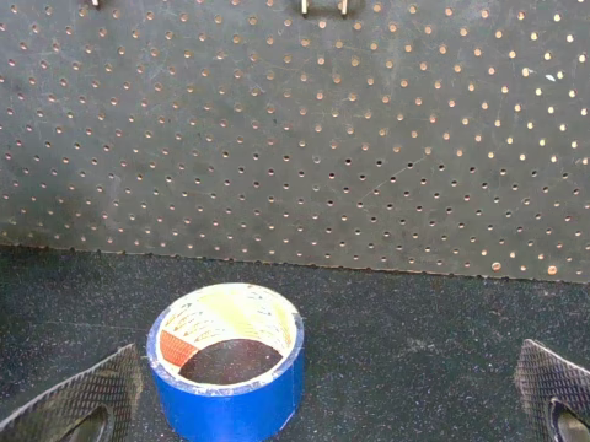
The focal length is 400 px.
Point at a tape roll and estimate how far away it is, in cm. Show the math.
Position in the image: (242, 410)
Opposite edges: (150, 362), (302, 362)
Apparent size = 302 - 150 = 152 px
Actual size ~ 8.5 cm
Distance from the camera = focal length * actual size / apparent size = 400 * 8.5 / 152 = 22.4 cm
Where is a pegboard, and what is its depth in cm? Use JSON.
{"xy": [477, 136], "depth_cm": 32.2}
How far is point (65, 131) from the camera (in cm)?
33.9
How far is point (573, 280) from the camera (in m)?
0.372
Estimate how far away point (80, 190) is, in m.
0.361
